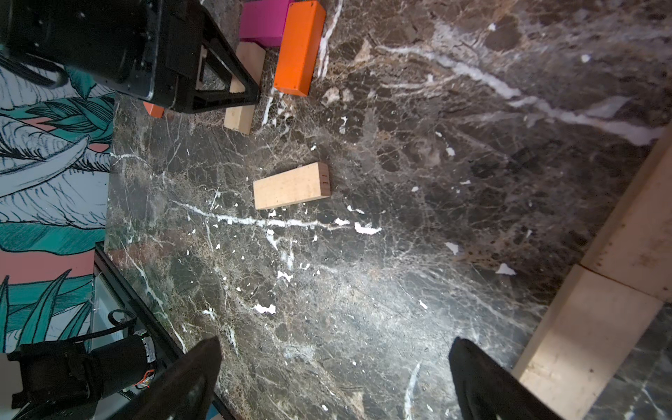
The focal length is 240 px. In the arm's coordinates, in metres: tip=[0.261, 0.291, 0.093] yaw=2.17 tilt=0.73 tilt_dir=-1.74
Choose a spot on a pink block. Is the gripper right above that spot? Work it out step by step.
Pink block: at (264, 13)
Going straight down, the gripper lands at: (397, 296)
Offset right in the image ≈ -0.108 m
Offset up in the image ≈ 0.216 m
Image right, in the arm's axes = (cos(yaw), sin(yaw)) = (cos(2.17), sin(2.17)) = (-0.564, 0.826)
Image up, in the arm's axes = (-sin(yaw), cos(yaw)) = (-0.826, -0.564)
Move = offset right × image right + offset up × image up = -0.108 × (-0.564, 0.826) + 0.216 × (-0.826, -0.564) = (-0.118, -0.211) m
New position = tip + move = (0.261, 0.291) + (-0.118, -0.211) = (0.143, 0.080) m
Distance to move = √((-0.118)² + (-0.211)²) = 0.242 m
Lined up (within 0.02 m)? 0.242 ≥ 0.02, so no
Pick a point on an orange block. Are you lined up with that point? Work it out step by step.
Orange block: at (304, 23)
Going straight down, the gripper lands at: (397, 296)
Offset right in the image ≈ -0.065 m
Offset up in the image ≈ 0.191 m
Image right, in the arm's axes = (cos(yaw), sin(yaw)) = (cos(2.17), sin(2.17)) = (-0.564, 0.826)
Image up, in the arm's axes = (-sin(yaw), cos(yaw)) = (-0.826, -0.564)
Move = offset right × image right + offset up × image up = -0.065 × (-0.564, 0.826) + 0.191 × (-0.826, -0.564) = (-0.121, -0.161) m
New position = tip + move = (0.261, 0.291) + (-0.121, -0.161) = (0.140, 0.130) m
Distance to move = √((-0.121)² + (-0.161)²) = 0.201 m
Lined up (within 0.02 m)? 0.201 ≥ 0.02, so no
